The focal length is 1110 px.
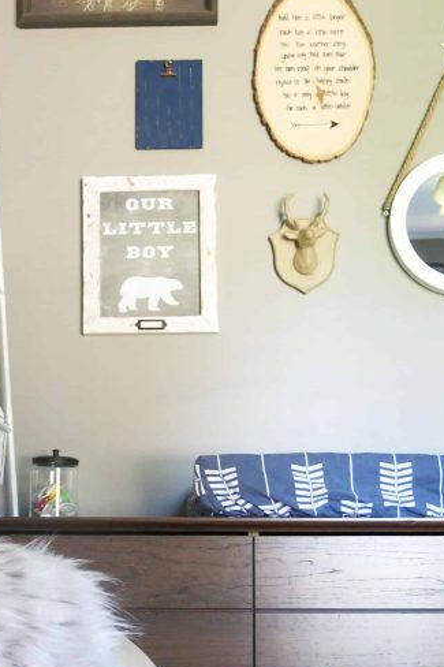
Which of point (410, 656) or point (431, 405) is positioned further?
point (431, 405)

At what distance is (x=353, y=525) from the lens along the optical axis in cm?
201

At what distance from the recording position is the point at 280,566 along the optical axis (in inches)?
78.9

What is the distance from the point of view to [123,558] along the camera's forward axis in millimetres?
1999

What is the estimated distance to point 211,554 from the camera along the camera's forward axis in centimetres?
201

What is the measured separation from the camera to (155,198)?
9.46 ft

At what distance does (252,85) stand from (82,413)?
962 millimetres

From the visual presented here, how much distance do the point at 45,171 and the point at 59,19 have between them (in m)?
0.40

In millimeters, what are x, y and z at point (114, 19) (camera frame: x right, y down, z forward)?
(-284, -812, 2973)

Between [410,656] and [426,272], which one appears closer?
[410,656]

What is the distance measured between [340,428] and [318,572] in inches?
31.7

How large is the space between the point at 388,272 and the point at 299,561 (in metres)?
1.07

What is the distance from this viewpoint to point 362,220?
2.89 meters

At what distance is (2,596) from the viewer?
105 centimetres

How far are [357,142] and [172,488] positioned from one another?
3.31 ft

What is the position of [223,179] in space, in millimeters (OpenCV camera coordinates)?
(2, -392, 2907)

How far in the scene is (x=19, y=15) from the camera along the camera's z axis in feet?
9.75

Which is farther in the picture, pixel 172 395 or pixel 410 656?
pixel 172 395

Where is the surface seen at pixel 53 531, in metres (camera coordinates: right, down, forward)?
(-0.31, 0.37, 2.02)

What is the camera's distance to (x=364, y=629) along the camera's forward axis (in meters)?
1.98

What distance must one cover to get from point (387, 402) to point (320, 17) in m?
1.02
